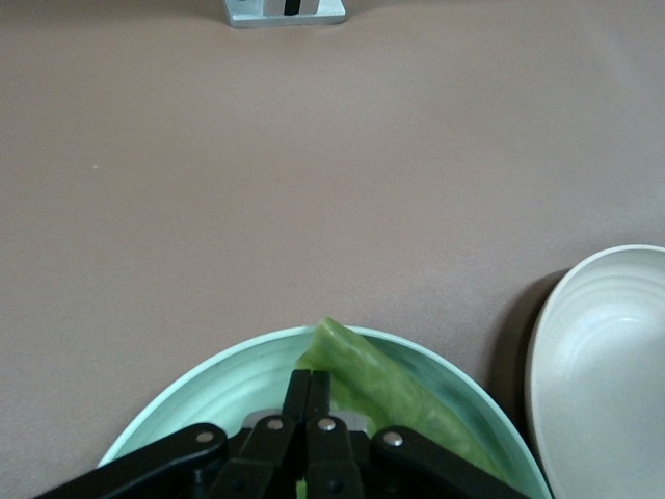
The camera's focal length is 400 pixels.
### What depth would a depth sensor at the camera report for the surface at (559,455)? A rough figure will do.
203 millimeters

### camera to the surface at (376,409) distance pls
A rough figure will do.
159 millimeters

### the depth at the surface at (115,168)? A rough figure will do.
209 millimeters

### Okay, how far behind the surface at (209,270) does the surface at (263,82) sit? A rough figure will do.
48 millimeters

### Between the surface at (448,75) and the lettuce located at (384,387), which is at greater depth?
the surface at (448,75)

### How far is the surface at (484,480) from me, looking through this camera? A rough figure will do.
94 millimeters

